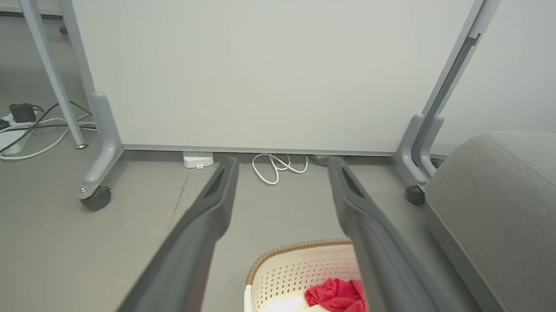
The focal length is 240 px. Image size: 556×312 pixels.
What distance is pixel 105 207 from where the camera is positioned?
66.3 centimetres

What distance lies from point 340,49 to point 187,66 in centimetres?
40.2

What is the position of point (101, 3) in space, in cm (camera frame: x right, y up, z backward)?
(-39.0, 33.8, -52.5)

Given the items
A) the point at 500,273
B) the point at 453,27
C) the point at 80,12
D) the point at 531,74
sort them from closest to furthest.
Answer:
1. the point at 500,273
2. the point at 80,12
3. the point at 453,27
4. the point at 531,74

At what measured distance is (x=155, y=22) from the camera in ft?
1.826

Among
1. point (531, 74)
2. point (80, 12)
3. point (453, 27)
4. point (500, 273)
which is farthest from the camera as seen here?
point (531, 74)

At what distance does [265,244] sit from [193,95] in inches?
17.50

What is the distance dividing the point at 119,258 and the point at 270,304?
35.3 cm

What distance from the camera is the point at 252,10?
554mm

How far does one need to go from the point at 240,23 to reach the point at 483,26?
0.664m

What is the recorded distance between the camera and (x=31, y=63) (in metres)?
1.339

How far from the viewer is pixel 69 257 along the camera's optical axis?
0.550 m

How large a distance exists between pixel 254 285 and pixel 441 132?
82.5 centimetres

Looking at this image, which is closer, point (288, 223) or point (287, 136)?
point (288, 223)

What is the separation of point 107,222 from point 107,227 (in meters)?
0.018

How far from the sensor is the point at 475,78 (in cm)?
70.2

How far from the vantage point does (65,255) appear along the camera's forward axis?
0.551m

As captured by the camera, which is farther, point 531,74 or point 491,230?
point 531,74

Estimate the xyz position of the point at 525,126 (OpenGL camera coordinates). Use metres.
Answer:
(0.951, 0.114, -0.834)

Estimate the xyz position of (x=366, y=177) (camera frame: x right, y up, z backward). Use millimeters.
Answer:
(325, -78, -861)

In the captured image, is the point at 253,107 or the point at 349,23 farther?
the point at 253,107

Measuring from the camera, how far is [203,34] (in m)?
0.579

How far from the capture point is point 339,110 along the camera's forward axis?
2.428ft
